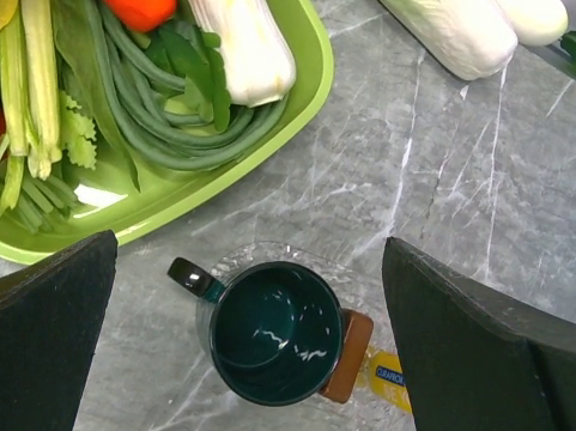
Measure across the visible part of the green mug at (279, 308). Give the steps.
Actual span ≈ 8.7 cm
Edges: (204, 346), (327, 284)
Span in pixels = sqrt((327 - 204)^2 + (346 - 284)^2) = 138 px
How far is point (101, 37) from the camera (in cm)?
33.9
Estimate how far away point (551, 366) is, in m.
0.061
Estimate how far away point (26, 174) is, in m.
0.310
